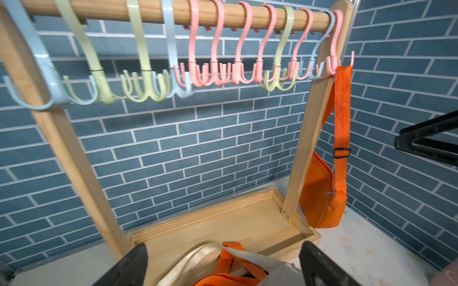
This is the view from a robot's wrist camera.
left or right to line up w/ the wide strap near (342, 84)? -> Should be right.
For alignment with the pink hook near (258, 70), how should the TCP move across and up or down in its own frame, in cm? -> To line the gripper up with the pink hook near (258, 70) in its own frame, it should move 6.4 cm right and 8.1 cm up.
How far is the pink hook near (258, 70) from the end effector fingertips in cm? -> 28.5 cm in a straight line.
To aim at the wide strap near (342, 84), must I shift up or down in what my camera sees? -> Looks like up.
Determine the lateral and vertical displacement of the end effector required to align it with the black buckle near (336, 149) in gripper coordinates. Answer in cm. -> The gripper should go 23.1 cm right and 5.4 cm down.
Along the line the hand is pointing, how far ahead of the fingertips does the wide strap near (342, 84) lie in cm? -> 25.7 cm more.
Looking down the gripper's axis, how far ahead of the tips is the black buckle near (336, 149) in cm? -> Around 23.4 cm forward.
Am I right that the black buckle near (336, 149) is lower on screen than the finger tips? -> No.
